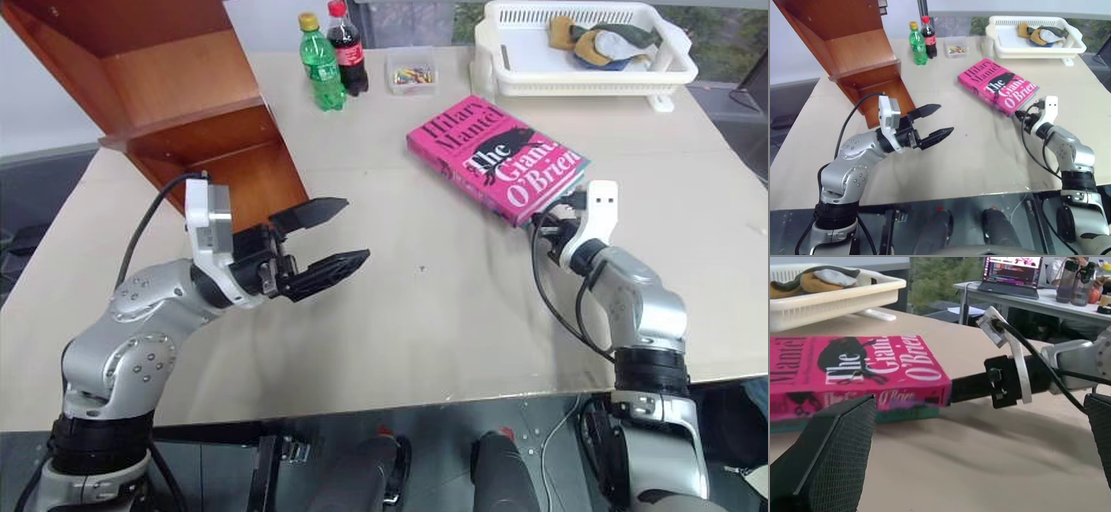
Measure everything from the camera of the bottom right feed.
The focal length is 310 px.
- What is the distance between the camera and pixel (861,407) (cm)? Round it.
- The range from the camera to pixel (861,407) is 9 centimeters.
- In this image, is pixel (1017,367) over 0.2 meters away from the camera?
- Yes
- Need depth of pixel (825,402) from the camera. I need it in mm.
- Pixel (825,402) has a depth from the camera of 309 millimeters.
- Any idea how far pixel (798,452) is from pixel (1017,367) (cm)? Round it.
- A string stretched from pixel (798,452) to pixel (1017,367) would measure 29 centimeters.
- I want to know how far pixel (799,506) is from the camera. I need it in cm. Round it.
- The camera sees pixel (799,506) at a depth of 6 centimeters.
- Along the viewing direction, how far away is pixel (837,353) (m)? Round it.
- Measured from the camera, pixel (837,353) is 0.38 meters away.
